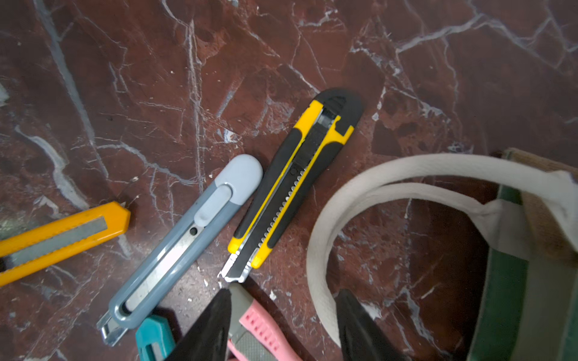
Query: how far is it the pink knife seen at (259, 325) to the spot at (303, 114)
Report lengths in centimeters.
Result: roughly 14.7 cm
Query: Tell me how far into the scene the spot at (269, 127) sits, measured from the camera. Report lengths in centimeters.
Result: It's roughly 16.4 cm from the lens.
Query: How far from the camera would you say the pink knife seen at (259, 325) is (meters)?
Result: Maybe 0.147 m.
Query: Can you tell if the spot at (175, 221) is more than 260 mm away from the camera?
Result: no
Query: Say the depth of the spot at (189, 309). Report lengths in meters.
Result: Looks like 0.159 m.
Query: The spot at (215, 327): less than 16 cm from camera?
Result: yes
